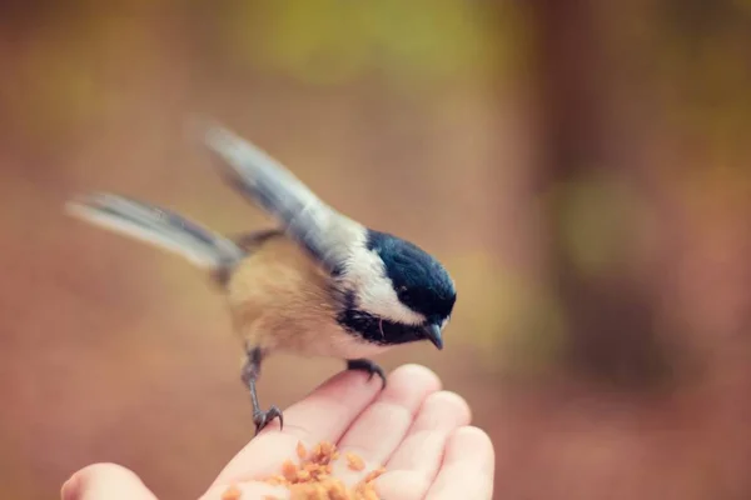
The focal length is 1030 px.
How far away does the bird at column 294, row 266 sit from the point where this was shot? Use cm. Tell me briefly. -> From the viewpoint of this photo, the bird at column 294, row 266 is 32.0 centimeters away.
